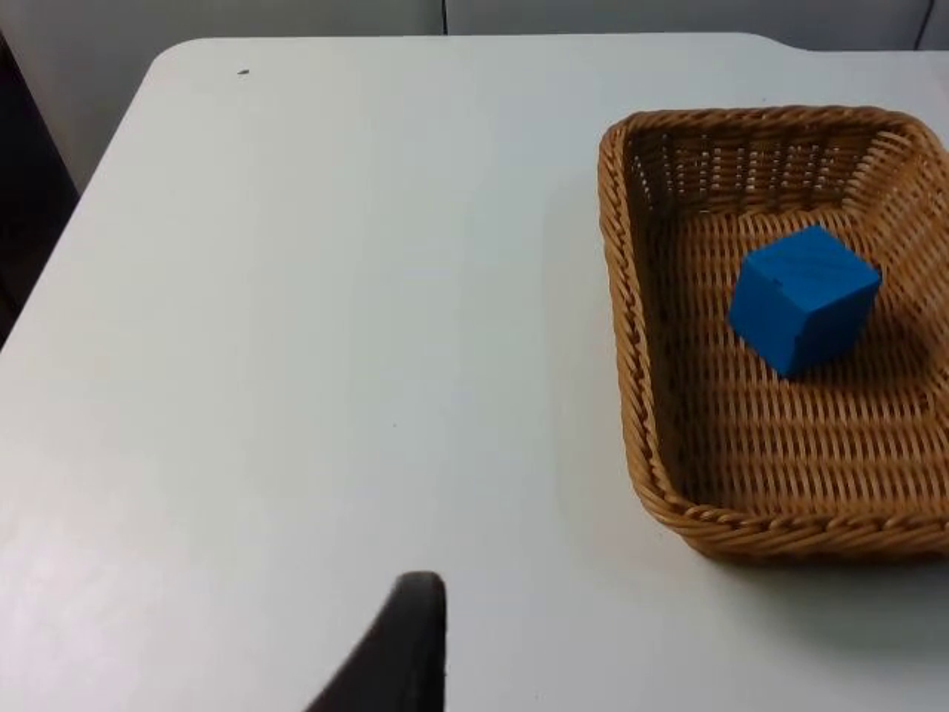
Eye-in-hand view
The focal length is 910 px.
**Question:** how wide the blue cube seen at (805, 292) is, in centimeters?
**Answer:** 7.5 centimeters.

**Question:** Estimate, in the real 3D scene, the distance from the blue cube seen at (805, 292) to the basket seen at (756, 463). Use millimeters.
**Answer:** 89 millimeters.

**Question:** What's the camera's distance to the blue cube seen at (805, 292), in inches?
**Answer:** 18.0 inches.

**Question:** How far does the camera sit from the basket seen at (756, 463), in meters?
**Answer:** 0.458 meters.

